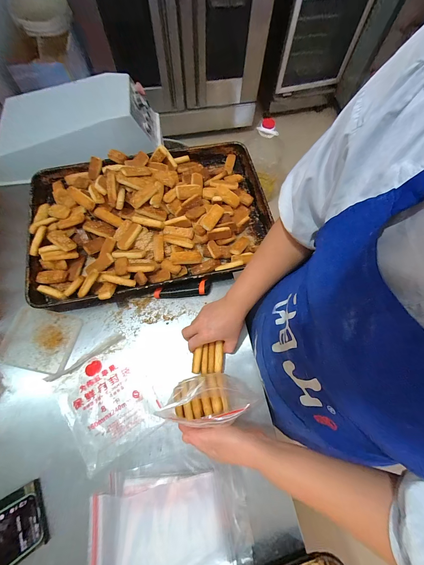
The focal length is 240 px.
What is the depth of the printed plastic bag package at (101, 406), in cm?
50.3
